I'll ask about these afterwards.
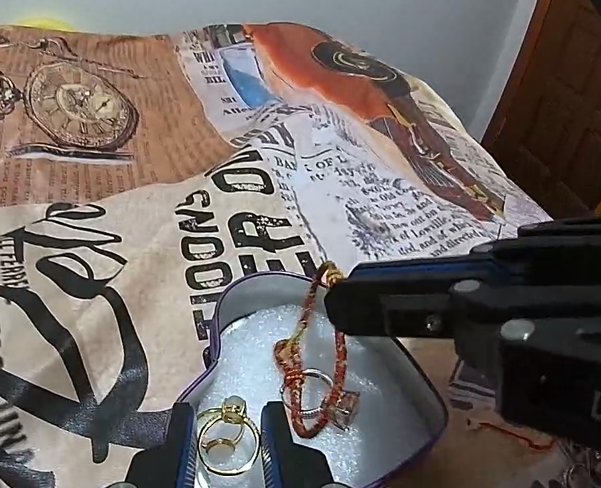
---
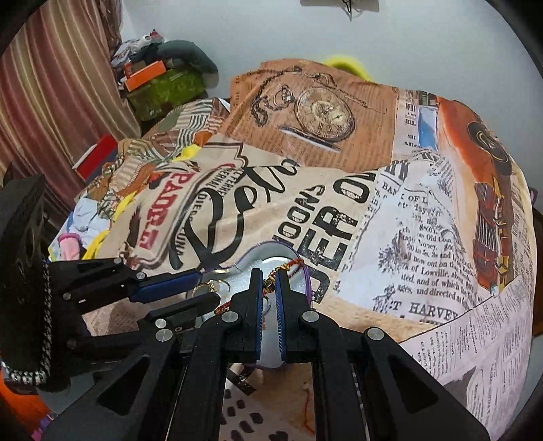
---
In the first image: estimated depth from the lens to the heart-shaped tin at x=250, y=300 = 16.6 cm.
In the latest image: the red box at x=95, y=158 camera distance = 78.2 cm.
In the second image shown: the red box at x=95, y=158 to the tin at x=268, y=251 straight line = 112.8 cm.
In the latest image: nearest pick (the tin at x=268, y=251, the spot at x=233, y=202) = The tin at x=268, y=251.
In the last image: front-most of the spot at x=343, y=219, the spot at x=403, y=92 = The spot at x=343, y=219.
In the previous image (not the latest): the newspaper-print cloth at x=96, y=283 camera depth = 18.4 cm.
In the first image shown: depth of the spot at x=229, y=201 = 24.3 cm.
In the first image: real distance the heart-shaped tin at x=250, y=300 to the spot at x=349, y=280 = 5.6 cm.
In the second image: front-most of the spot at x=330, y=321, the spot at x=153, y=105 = The spot at x=330, y=321.
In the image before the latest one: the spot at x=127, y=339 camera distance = 16.3 cm.
